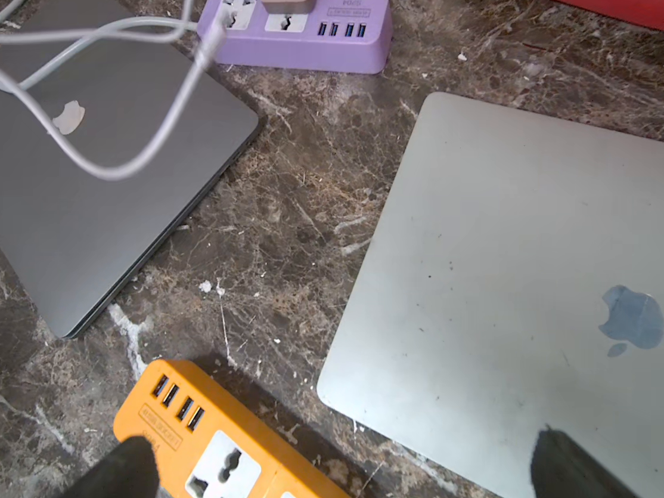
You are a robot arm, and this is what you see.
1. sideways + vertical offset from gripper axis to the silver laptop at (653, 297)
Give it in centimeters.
16.8 right and 4.3 down
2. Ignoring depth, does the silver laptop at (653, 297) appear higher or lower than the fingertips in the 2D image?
higher
